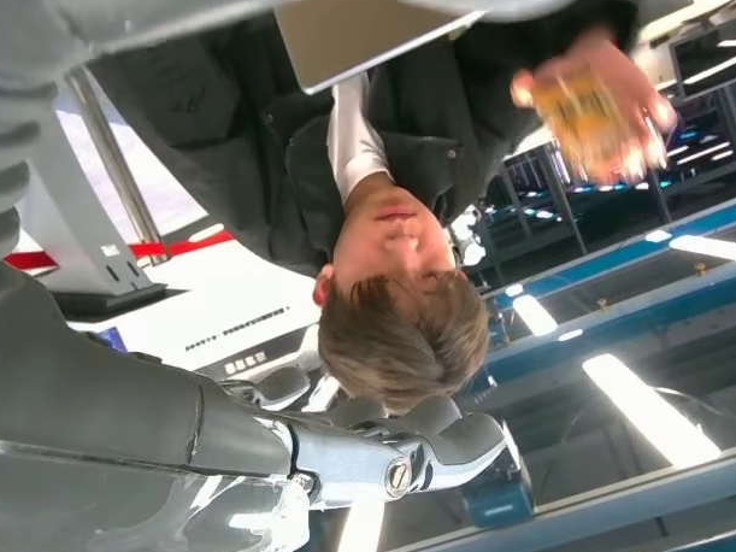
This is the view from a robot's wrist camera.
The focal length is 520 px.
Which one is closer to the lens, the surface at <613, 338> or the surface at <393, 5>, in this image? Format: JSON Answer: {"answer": "surface at <393, 5>"}
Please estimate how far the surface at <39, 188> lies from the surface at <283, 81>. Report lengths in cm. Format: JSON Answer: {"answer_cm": 91.7}
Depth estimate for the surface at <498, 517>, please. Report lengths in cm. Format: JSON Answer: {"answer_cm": 206.4}
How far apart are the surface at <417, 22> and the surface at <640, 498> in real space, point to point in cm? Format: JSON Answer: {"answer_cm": 243.4}
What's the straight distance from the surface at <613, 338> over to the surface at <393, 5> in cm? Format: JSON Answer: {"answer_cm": 396.0}
